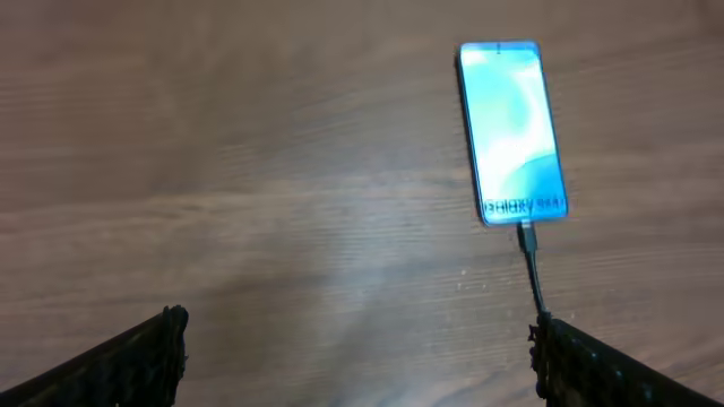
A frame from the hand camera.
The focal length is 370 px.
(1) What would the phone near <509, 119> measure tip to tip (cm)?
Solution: 15.6 cm.
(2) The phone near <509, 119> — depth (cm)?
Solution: 30.4 cm.
